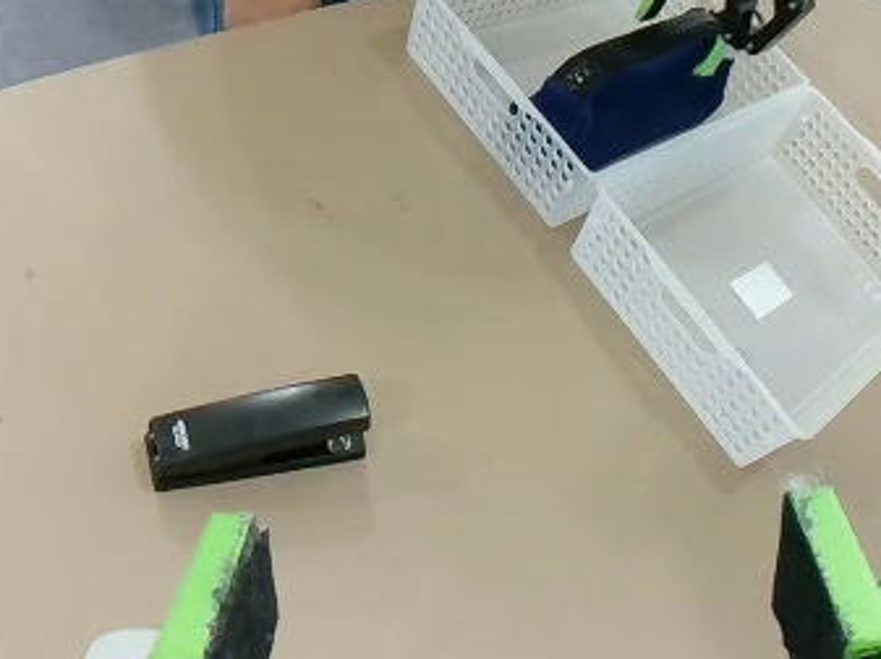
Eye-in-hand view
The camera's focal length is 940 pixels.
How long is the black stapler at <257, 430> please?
116 millimeters
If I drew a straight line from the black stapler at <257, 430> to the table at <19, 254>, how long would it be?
188 millimeters
